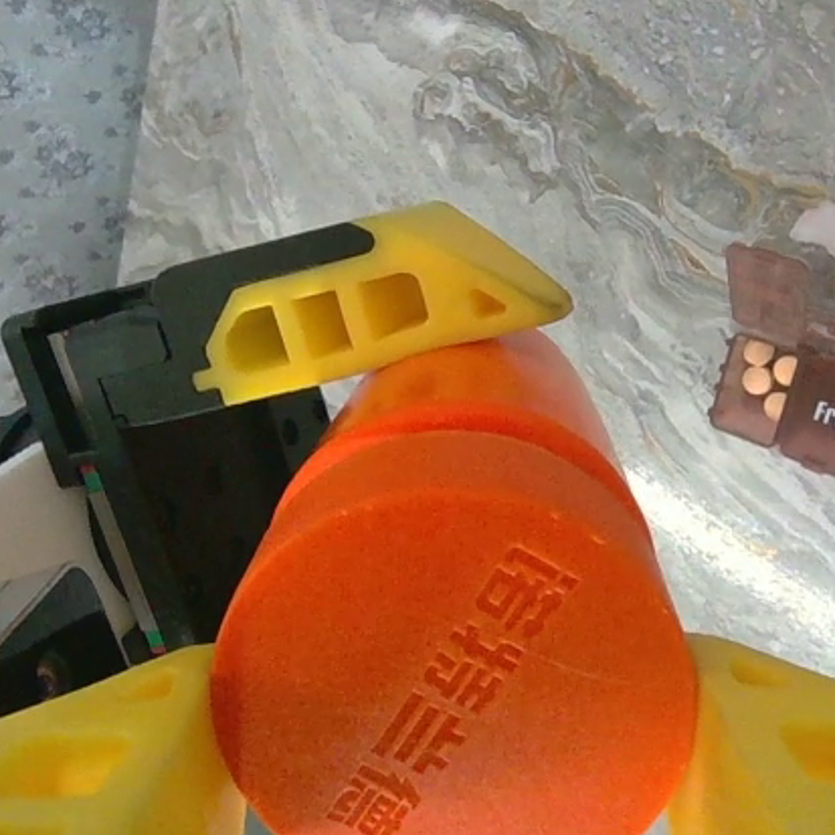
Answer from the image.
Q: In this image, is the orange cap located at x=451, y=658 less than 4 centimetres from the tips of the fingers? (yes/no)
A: yes
